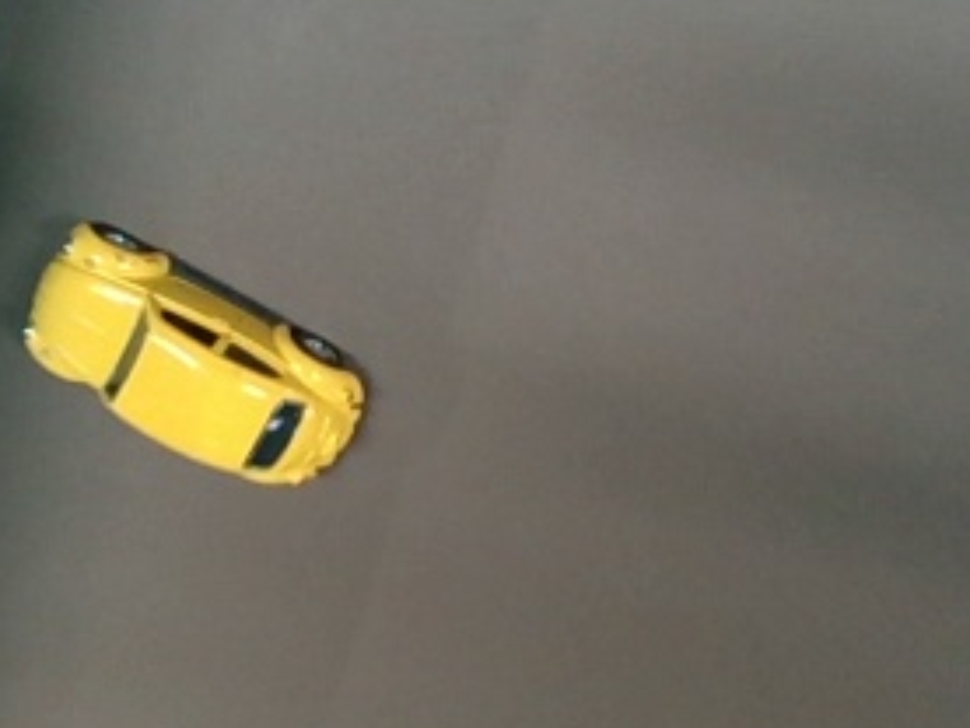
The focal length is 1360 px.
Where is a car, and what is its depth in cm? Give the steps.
Location: (194, 358)
Edge pixels: (39, 278), (344, 450)
Size in pixels = sqrt((344 - 39)^2 + (450 - 278)^2) = 350 px
Real size: about 10.6 cm
Depth = focal length * real size / size in pixels = 1360 * 10.6 / 350 = 41.2 cm
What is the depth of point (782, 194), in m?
0.399
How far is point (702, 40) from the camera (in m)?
0.387
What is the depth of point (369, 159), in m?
0.409
